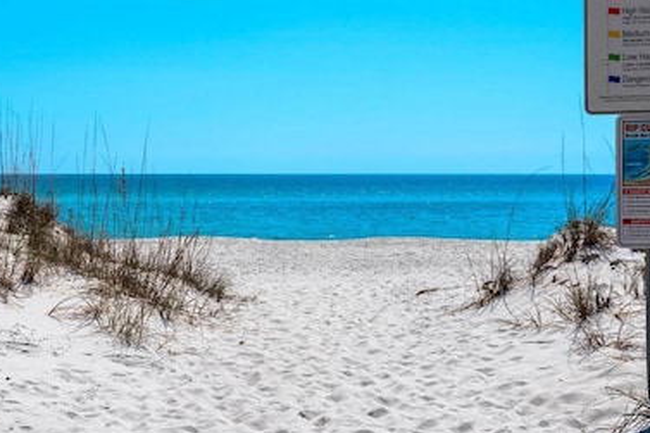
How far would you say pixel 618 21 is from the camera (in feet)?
14.0

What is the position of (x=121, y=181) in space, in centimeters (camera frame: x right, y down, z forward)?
(-216, -37, 846)

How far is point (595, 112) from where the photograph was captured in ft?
14.1

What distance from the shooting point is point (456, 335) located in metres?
7.55

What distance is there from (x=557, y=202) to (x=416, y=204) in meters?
13.2

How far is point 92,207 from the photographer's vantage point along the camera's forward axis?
31.7ft

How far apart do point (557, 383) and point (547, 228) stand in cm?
2753

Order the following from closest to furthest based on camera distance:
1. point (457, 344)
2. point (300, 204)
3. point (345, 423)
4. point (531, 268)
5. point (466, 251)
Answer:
point (345, 423), point (457, 344), point (531, 268), point (466, 251), point (300, 204)

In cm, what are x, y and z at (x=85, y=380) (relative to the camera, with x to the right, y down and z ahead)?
(-168, 115, 565)

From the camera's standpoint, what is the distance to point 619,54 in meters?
4.27

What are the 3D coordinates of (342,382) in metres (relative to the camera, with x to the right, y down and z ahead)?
(0.12, 1.21, 5.96)

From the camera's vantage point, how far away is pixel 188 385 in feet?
19.1

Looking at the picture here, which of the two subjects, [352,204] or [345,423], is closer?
[345,423]

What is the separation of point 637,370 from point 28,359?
4.17m

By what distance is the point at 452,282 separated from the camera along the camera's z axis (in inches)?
448

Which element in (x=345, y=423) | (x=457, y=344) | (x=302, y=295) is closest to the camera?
(x=345, y=423)

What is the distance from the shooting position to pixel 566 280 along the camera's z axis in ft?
26.1

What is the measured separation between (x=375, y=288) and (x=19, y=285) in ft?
18.0

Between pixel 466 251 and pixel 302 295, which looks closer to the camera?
pixel 302 295

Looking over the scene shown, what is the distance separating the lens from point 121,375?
592 cm

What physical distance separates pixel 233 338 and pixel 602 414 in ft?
12.2

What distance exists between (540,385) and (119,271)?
4.43m

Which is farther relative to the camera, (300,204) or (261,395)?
(300,204)
